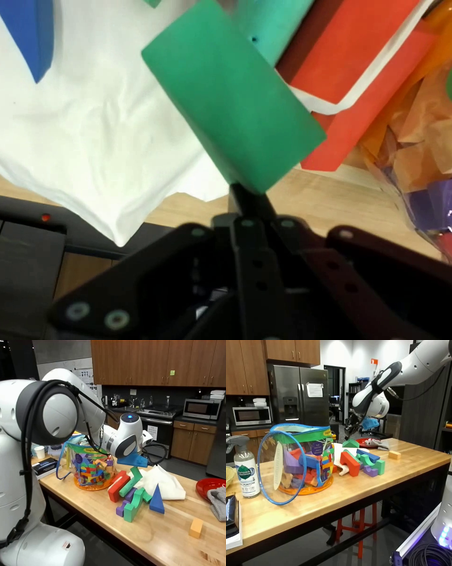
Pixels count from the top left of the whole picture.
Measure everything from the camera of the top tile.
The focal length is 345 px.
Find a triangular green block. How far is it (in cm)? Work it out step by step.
Position in the image: (233, 94)
Opposite edges: (169, 26), (288, 172)
Apparent span = √((288 − 169)² + (172 − 26)²) = 188 px
Actual span ≈ 7.7 cm
Depth = focal length × actual span / apparent span = 345 × 7.7 / 188 = 14.1 cm
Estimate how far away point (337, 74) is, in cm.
19.2
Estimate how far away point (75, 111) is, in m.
0.29
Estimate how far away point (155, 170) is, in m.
0.32
